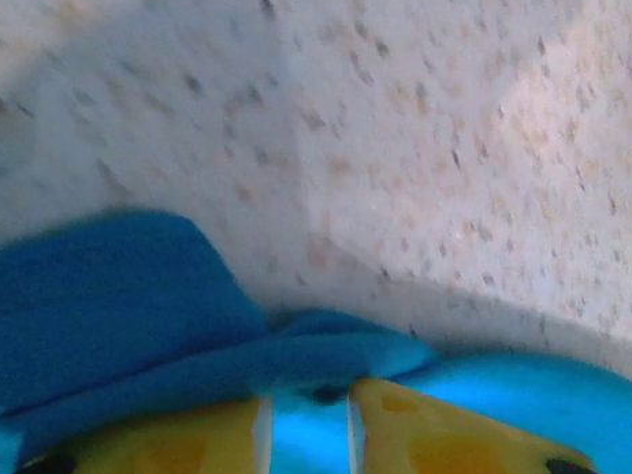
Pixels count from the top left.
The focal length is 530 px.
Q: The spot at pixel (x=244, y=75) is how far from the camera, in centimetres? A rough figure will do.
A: Seen from the camera, the spot at pixel (x=244, y=75) lies at a depth of 9 cm.
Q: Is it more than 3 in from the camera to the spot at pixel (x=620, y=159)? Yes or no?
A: Yes
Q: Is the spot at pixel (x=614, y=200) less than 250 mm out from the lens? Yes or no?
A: Yes
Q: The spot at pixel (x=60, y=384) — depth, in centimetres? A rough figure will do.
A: The camera is separated from the spot at pixel (x=60, y=384) by 7 cm.
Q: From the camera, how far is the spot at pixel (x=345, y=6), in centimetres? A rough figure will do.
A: Measured from the camera, the spot at pixel (x=345, y=6) is 10 cm away.
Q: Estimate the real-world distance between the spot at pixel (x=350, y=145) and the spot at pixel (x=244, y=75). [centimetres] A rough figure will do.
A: As the crow flies, the spot at pixel (x=350, y=145) to the spot at pixel (x=244, y=75) is 3 cm.
